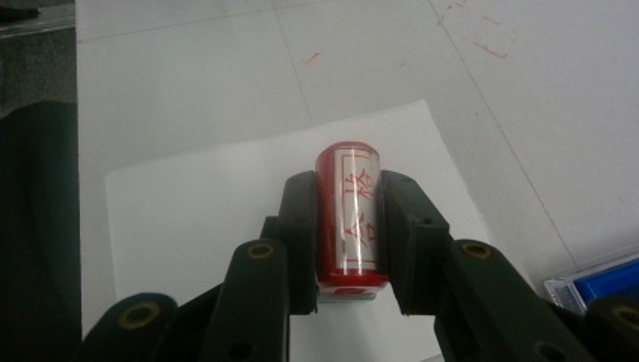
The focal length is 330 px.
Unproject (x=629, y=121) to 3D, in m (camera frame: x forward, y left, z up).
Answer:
(0.170, -0.162, 0.031)

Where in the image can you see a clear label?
[350,216]

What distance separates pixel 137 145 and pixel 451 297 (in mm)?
144

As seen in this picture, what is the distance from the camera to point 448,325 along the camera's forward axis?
6.9cm

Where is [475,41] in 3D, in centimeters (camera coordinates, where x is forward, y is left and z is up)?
(18.5, -8.9, 7.9)

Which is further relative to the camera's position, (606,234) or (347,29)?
(347,29)

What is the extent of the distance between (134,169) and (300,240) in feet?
0.347

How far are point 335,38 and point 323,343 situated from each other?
0.497ft

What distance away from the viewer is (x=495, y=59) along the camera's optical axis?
181 mm

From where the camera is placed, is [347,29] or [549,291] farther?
[347,29]

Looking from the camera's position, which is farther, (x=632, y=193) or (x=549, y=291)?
(x=632, y=193)

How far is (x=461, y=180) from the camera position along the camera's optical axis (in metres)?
0.149

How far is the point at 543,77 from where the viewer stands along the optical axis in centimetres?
17.8

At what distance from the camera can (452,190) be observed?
0.146 meters

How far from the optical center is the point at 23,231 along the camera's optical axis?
0.200 m

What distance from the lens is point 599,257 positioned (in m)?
0.142

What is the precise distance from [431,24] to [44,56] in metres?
1.129

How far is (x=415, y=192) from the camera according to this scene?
8.8 centimetres
